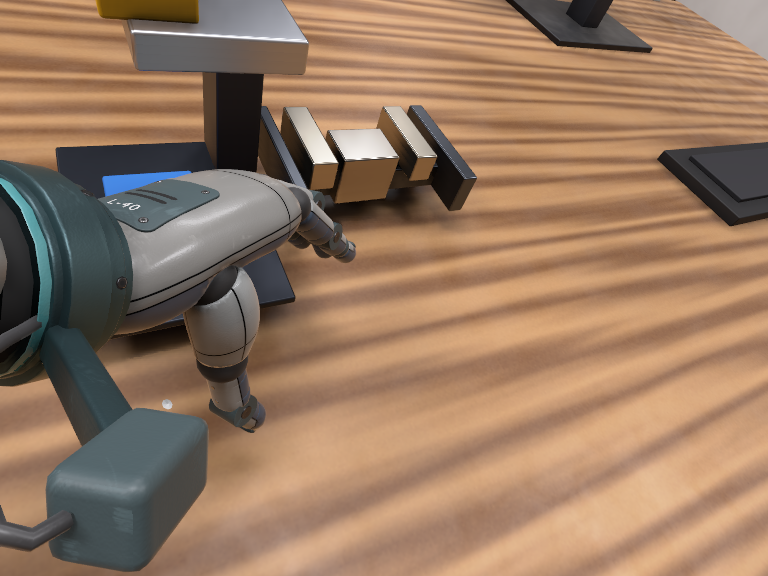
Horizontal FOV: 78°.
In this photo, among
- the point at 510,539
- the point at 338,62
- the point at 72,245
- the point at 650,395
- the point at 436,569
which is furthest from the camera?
the point at 338,62

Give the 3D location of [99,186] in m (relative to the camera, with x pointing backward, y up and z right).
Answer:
(-0.365, 0.079, -0.221)

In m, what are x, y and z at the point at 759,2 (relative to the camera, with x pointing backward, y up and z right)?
(-2.759, 1.678, 2.206)

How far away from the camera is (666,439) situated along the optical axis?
1.312 feet

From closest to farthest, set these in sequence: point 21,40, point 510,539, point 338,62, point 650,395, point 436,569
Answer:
point 436,569
point 510,539
point 650,395
point 21,40
point 338,62

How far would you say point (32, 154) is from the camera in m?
0.408

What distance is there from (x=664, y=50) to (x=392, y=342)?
1.155 m

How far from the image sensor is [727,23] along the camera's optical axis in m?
2.915

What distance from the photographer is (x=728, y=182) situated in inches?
27.16

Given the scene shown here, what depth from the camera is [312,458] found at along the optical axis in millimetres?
312

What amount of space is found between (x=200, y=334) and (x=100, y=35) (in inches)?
21.15

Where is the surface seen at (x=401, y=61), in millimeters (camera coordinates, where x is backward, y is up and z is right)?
(-710, 342, 26)

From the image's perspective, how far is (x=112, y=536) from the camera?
0.077 m

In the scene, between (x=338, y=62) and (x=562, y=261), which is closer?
(x=562, y=261)

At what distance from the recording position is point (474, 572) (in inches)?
11.61

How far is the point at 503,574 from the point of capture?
11.76 inches

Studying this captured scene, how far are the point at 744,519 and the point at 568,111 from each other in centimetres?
60.7

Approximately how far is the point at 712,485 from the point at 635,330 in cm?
15.0

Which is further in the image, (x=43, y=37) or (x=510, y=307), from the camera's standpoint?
(x=43, y=37)

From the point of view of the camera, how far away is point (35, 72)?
47.5 centimetres

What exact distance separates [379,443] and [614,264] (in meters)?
0.362

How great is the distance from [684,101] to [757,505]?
2.720 feet

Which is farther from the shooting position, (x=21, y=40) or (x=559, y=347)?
(x=21, y=40)
